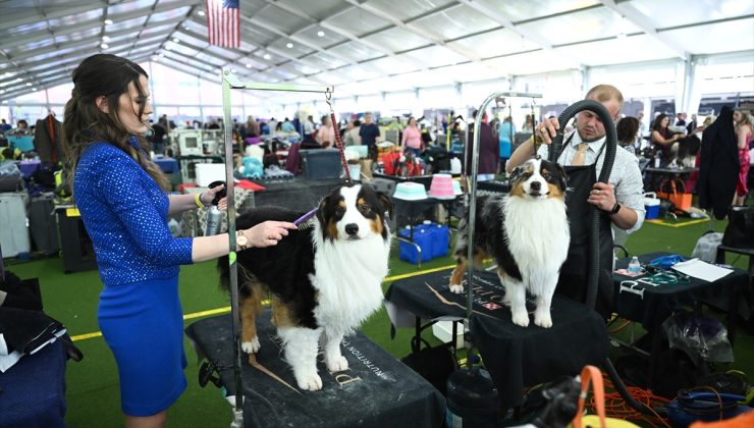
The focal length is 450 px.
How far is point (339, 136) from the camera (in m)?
1.582
